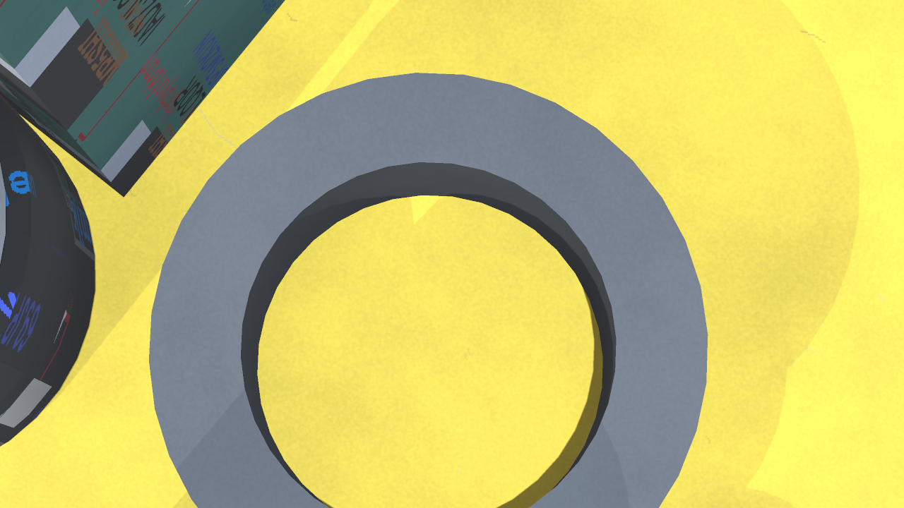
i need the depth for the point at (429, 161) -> 553 millimeters.
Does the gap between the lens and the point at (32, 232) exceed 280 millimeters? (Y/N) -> Y.
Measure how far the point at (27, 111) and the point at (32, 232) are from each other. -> 61 millimeters.
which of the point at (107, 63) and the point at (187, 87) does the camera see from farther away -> The point at (187, 87).
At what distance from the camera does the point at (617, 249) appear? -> 551 millimeters.
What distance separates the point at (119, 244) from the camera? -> 599 millimeters.
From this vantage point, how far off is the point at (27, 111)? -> 559 millimeters.
